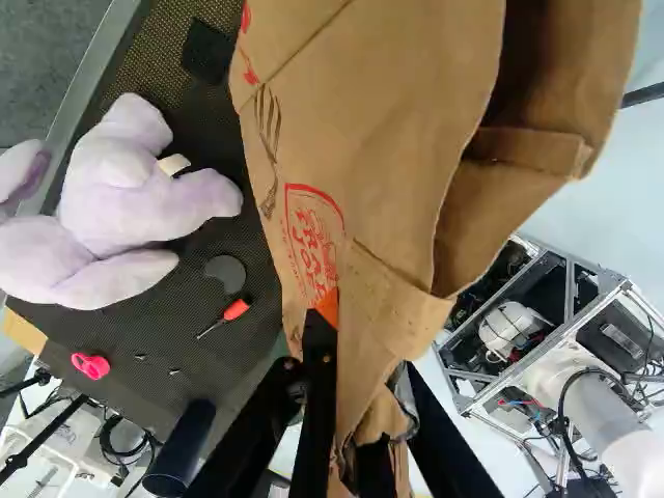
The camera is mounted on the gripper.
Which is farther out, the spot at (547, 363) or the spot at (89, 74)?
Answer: the spot at (547, 363)
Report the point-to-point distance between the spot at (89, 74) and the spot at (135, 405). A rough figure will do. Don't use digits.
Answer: seventy-two centimetres
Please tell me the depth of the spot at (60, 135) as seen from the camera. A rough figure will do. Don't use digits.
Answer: thirty-seven centimetres
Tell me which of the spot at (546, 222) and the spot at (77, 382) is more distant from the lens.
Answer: the spot at (546, 222)
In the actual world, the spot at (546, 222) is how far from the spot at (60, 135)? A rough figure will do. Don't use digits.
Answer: one hundred forty-nine centimetres
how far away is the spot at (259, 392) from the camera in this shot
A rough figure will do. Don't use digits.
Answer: eleven centimetres
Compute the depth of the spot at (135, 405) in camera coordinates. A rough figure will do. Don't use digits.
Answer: sixty-two centimetres
